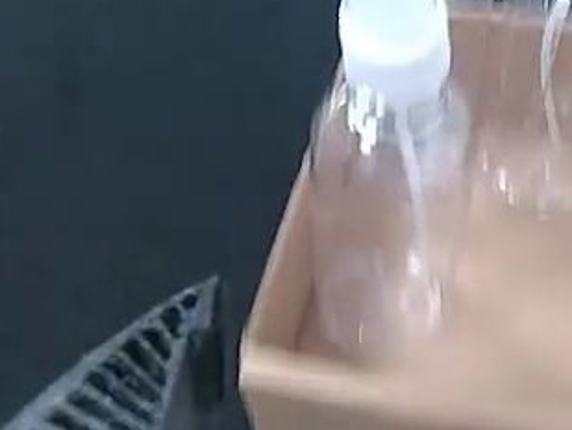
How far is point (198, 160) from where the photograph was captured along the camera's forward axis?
289 mm

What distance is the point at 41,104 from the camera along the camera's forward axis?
30.8 cm

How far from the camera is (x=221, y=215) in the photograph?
276 mm

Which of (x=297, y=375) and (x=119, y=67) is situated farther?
(x=119, y=67)

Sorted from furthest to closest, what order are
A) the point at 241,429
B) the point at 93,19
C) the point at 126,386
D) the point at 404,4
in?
1. the point at 93,19
2. the point at 241,429
3. the point at 404,4
4. the point at 126,386

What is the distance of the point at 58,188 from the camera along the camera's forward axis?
28.7 centimetres

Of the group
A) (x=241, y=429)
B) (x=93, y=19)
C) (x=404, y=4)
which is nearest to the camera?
(x=404, y=4)

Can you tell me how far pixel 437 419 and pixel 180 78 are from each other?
0.170 meters

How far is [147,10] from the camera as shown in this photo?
330 mm

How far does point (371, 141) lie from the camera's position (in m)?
0.181

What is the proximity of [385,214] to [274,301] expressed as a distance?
3.9 centimetres

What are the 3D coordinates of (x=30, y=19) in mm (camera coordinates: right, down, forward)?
(-101, -77, 332)

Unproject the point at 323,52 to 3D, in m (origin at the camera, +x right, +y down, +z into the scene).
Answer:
(0.014, -0.061, 0.312)

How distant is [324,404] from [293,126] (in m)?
0.123

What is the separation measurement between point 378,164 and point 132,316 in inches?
4.26

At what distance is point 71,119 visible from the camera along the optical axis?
303 millimetres

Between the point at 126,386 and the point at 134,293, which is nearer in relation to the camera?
the point at 126,386

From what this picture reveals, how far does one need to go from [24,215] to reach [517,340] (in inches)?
6.40

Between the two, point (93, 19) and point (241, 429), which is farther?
point (93, 19)

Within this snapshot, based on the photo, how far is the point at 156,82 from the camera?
1.015 feet

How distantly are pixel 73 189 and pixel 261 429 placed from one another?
0.373 ft

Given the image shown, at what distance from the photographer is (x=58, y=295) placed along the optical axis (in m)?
0.265

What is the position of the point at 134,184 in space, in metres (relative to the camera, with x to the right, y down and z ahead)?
(-0.051, -0.010, 0.286)
